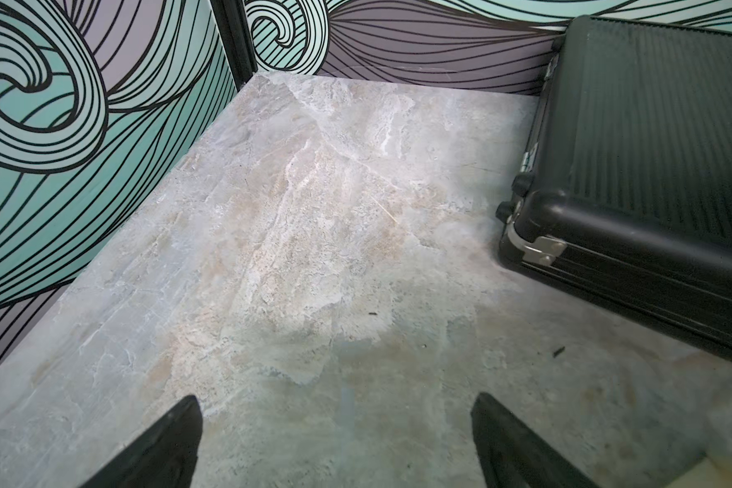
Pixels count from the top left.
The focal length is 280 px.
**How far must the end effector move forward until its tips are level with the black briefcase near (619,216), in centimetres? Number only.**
7.2

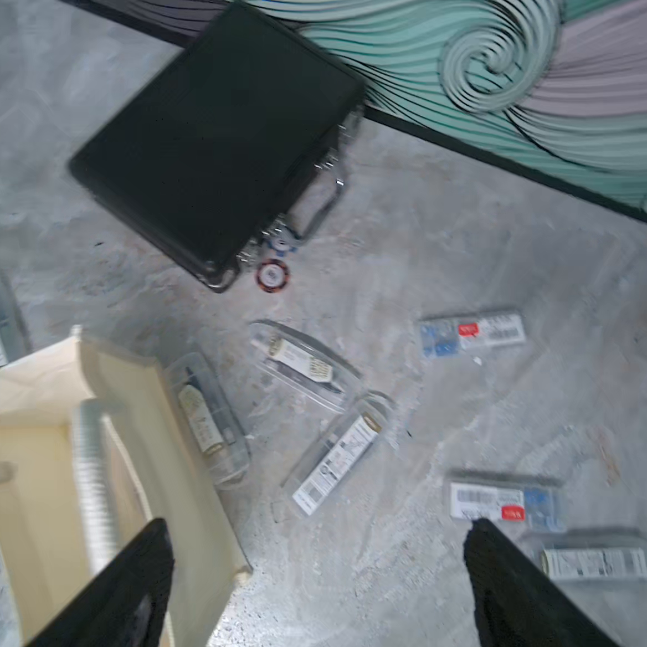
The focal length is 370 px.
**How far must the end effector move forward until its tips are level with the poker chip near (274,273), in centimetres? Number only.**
36.9

